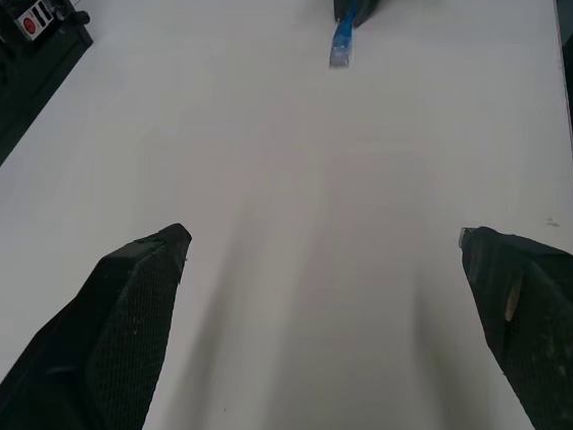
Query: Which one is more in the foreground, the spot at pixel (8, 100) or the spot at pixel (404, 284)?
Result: The spot at pixel (404, 284).
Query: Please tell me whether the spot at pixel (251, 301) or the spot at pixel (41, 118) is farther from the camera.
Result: The spot at pixel (41, 118).
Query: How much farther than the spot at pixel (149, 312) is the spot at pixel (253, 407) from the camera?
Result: Around 5.6cm.
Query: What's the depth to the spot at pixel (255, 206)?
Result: Around 18.4cm.
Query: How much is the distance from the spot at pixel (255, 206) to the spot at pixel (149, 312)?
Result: Around 10.9cm.
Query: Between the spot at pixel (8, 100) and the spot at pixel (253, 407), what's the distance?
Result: Around 23.5cm.
